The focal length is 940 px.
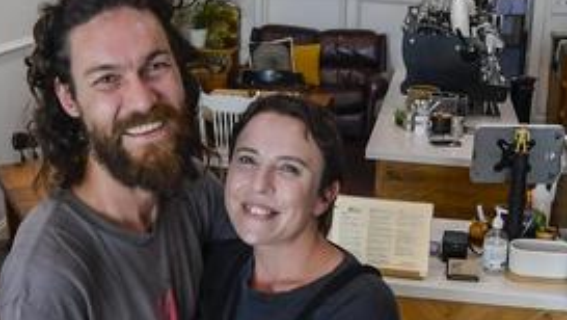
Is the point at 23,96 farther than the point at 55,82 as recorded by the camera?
Yes

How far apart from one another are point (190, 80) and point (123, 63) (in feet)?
0.80

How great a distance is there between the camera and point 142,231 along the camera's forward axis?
1470mm

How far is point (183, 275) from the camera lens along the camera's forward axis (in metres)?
1.52

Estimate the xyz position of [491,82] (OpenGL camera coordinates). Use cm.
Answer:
(111, 41, -506)

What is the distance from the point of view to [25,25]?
18.5 feet

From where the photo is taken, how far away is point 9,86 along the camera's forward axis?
5458 mm

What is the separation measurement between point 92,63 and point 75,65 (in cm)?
3

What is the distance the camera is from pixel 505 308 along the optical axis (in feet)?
8.97

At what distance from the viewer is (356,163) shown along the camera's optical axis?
7.54 m

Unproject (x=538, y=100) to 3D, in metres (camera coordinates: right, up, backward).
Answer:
(2.45, 0.56, -9.08)

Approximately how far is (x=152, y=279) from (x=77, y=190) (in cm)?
18

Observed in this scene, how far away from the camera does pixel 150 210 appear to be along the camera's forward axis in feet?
4.91

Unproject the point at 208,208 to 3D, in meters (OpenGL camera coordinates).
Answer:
(-0.13, -0.09, -1.67)

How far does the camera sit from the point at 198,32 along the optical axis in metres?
8.29

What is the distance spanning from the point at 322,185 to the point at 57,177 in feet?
1.37

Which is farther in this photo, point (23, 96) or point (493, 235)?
point (23, 96)

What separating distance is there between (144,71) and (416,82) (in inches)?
147

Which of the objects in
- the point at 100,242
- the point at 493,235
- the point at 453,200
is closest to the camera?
the point at 100,242

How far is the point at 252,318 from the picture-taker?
4.77 feet

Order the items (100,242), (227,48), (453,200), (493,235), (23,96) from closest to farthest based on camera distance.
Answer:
1. (100,242)
2. (493,235)
3. (453,200)
4. (23,96)
5. (227,48)

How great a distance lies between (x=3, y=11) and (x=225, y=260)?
13.6 feet

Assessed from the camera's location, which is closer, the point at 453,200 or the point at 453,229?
the point at 453,229
